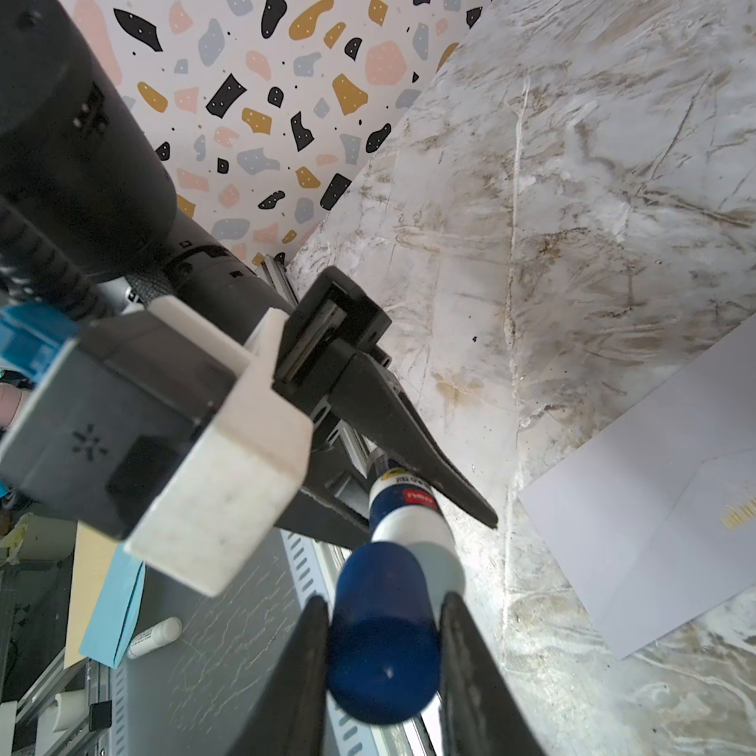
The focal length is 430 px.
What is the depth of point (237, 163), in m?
0.60
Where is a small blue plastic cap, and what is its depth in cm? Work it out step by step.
Pixel: (383, 659)
Endpoints: (331, 630), (437, 636)
Span in pixels = sqrt((437 - 331)^2 + (636 - 630)^2) = 106 px
Real span: about 2.1 cm
Depth = focal length * real span / span in pixels = 430 * 2.1 / 106 = 8.5 cm
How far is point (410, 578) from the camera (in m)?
0.10
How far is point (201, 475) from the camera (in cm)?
7.6
